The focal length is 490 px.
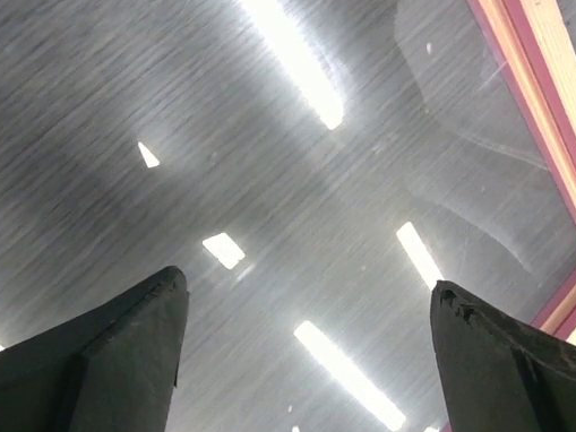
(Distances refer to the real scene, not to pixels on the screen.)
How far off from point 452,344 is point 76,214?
0.115 m

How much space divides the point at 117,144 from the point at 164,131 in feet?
0.048

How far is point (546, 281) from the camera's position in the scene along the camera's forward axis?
268 millimetres

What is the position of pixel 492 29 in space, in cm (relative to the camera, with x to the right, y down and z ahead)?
(8.4, -7.6, 19.6)

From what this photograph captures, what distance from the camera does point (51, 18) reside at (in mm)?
134

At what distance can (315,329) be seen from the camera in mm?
206

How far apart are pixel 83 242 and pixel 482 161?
16.7 cm

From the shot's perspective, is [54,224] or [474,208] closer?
[54,224]

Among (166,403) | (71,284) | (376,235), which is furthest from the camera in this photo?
(376,235)

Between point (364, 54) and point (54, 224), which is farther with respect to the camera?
point (364, 54)

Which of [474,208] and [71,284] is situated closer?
[71,284]

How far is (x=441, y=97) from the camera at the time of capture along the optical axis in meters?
0.196

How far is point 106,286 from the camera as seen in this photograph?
16.3cm

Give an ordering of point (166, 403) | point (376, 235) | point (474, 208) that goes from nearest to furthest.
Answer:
point (166, 403) → point (376, 235) → point (474, 208)

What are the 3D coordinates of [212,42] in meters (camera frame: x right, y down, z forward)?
(-0.023, -0.053, 0.153)

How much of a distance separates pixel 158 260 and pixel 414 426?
174 millimetres

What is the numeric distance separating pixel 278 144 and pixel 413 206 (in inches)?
2.77

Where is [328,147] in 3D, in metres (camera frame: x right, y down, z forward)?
(0.015, -0.025, 0.181)

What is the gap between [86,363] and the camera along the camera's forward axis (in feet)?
0.282

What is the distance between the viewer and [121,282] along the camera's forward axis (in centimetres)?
16.4

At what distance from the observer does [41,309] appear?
0.156m

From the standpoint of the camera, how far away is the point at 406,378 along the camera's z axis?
242 mm

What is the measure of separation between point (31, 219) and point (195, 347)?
0.073 metres
